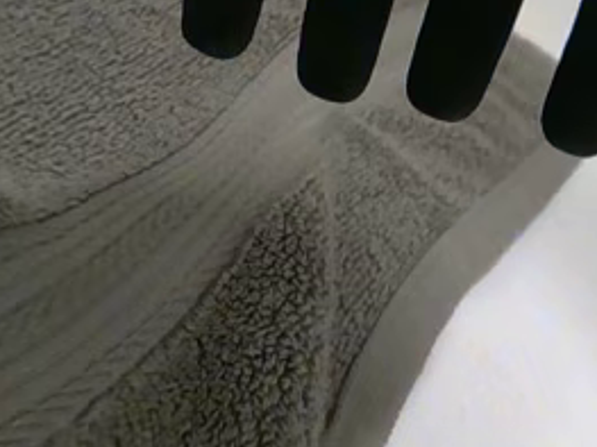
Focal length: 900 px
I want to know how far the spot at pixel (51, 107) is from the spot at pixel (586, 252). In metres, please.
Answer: 0.202 metres
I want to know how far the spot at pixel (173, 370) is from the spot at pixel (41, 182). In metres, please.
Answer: 0.059 metres
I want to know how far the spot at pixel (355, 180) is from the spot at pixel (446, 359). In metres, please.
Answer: 0.063 metres
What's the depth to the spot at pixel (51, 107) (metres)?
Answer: 0.235 metres
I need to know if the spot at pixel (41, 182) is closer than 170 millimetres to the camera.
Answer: no
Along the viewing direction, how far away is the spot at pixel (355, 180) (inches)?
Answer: 11.0 inches
